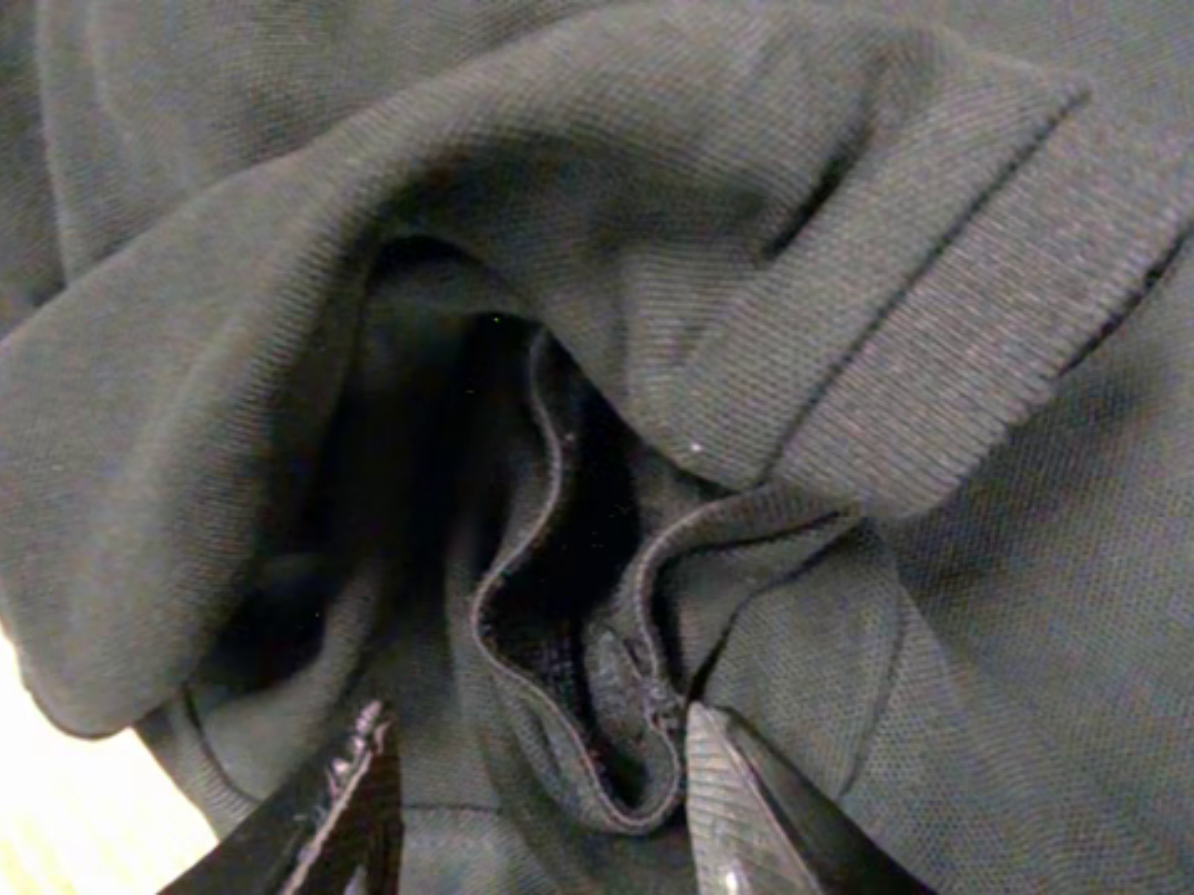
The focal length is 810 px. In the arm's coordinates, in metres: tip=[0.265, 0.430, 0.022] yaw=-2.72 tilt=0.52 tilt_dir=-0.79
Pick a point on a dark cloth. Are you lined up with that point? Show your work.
Dark cloth: pixel (560, 386)
Spot straight below the gripper: (586, 704)
Offset right in the picture ≈ -0.002 m
Offset up in the picture ≈ 0.044 m
Picture right, in the arm's axes = (cos(yaw), sin(yaw)) = (cos(-2.72), sin(-2.72)) = (-0.912, -0.409)
Picture up, in the arm's axes = (-sin(yaw), cos(yaw)) = (0.409, -0.912)
Move = offset right × picture right + offset up × picture up = -0.002 × (-0.912, -0.409) + 0.044 × (0.409, -0.912) = (0.020, -0.039) m
Goal = tip + move = (0.265, 0.430) + (0.020, -0.039) = (0.285, 0.391) m
Length of the move = √(0.020² + (-0.039)²) = 0.044 m
Lined up (within 0.02 m)? 0.044 ≥ 0.02, so no
